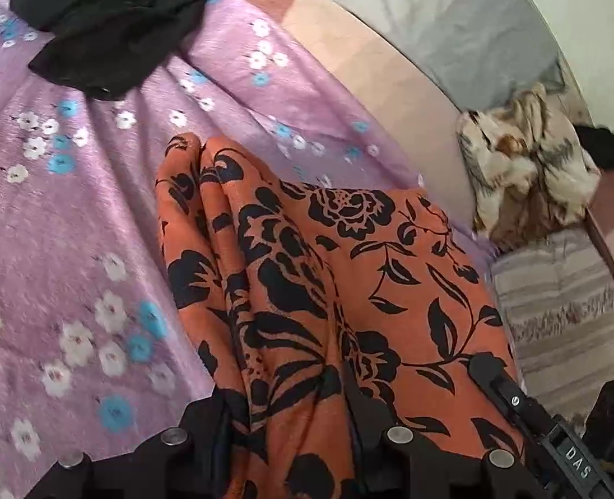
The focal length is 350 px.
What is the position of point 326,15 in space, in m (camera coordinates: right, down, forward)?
(0.038, -0.371, 0.453)

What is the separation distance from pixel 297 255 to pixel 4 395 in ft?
0.56

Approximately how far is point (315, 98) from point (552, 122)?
62.4cm

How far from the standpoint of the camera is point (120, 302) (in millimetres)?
196

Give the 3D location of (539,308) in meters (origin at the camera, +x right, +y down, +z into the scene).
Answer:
(0.559, 0.125, 0.677)

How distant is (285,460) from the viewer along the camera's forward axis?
0.08 m

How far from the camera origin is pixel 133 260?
218 mm

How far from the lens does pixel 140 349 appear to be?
0.19 meters

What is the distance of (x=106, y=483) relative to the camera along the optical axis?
0.184 ft

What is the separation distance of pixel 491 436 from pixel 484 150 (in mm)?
617

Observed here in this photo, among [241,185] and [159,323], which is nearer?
[241,185]

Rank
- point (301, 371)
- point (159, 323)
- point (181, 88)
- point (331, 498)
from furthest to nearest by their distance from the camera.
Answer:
point (181, 88), point (159, 323), point (301, 371), point (331, 498)

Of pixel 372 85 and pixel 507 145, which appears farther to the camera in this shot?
pixel 507 145

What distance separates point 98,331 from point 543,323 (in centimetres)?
84.2

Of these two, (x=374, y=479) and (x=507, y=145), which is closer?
(x=374, y=479)

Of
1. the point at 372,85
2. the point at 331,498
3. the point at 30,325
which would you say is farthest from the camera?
the point at 372,85

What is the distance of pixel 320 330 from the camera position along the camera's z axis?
0.11m

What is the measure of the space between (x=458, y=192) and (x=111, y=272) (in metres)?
0.65

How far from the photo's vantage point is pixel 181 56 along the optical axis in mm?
389

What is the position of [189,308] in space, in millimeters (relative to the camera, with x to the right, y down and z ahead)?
(-43, 21, 118)

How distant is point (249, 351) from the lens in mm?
104

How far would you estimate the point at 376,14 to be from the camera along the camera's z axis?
51.5cm

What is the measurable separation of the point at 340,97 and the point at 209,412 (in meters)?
0.48
